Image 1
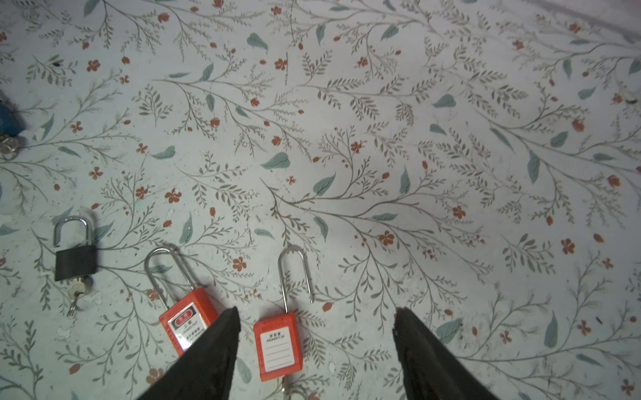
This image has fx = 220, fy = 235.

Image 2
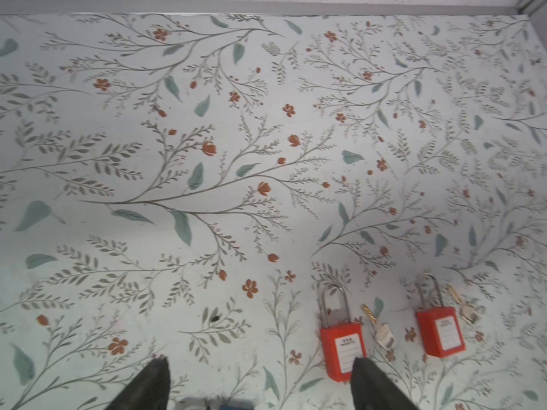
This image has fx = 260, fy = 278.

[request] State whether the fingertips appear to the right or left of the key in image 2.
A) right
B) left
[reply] B
